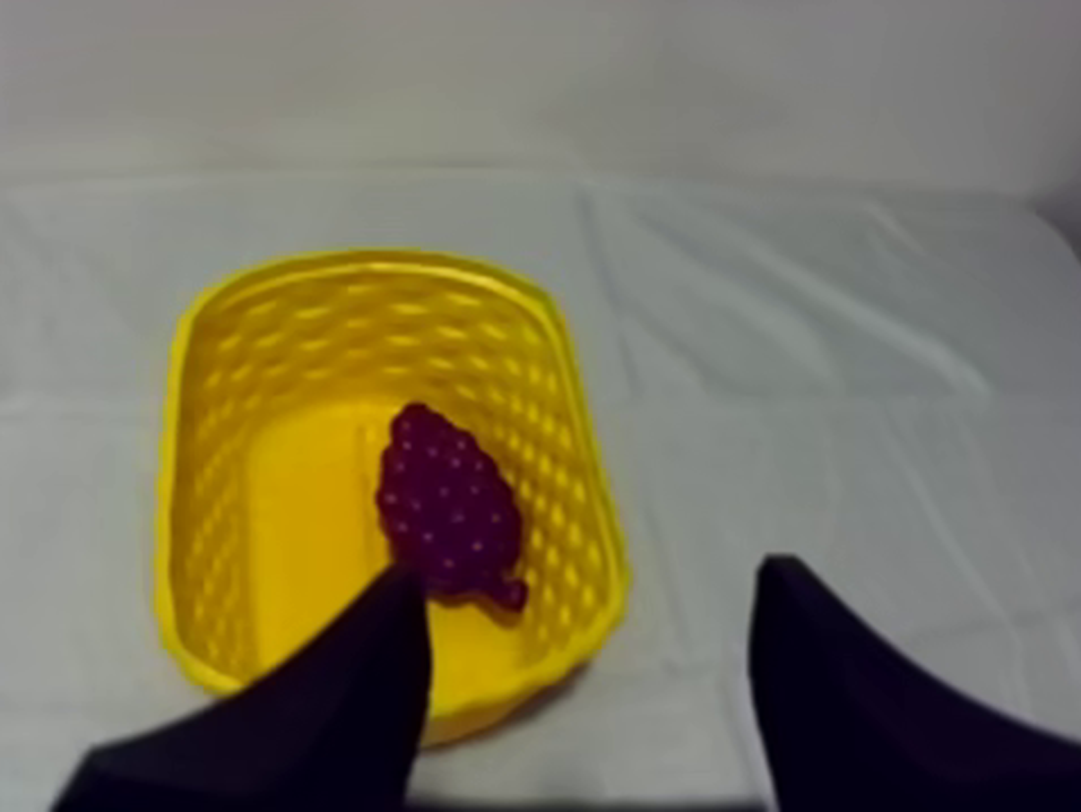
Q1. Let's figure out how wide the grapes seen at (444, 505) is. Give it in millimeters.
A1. Somewhere near 63 mm.

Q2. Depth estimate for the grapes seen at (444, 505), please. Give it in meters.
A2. Around 0.387 m.

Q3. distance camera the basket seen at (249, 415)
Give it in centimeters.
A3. 40.7 cm or so.

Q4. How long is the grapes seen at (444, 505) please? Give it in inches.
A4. around 3.7 in

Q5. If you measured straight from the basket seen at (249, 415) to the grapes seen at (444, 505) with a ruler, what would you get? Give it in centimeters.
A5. Around 11.4 cm.

